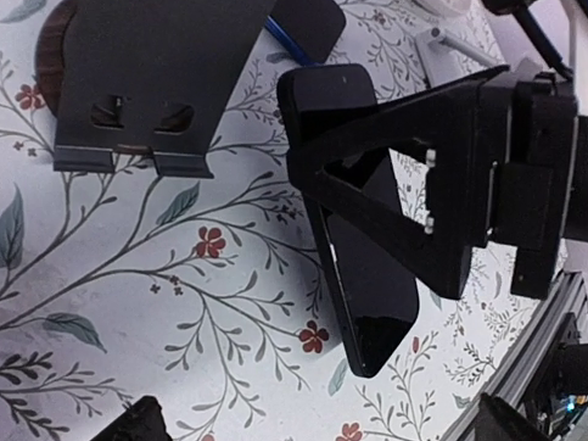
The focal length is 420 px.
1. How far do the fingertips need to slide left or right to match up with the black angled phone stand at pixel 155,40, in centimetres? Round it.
left by 6
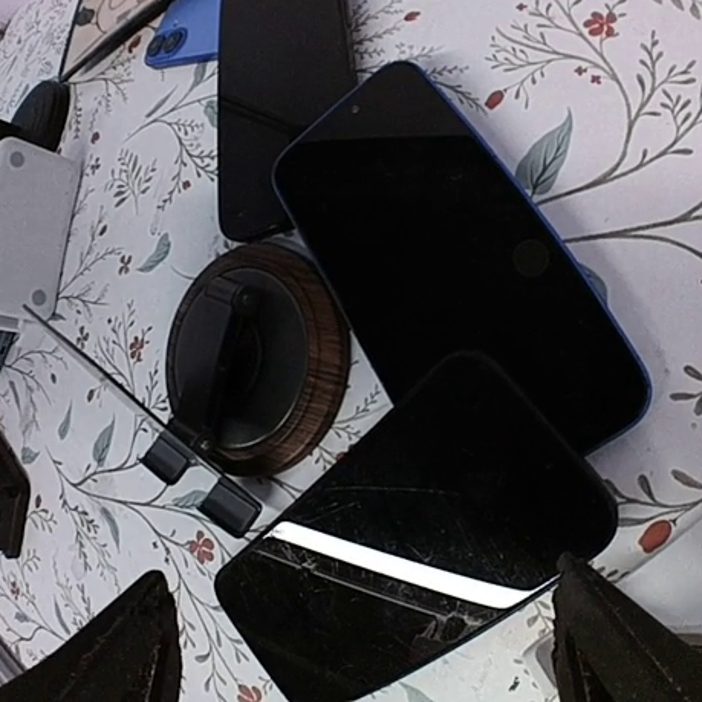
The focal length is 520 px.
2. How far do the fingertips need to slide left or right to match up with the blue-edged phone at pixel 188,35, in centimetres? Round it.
left by 10
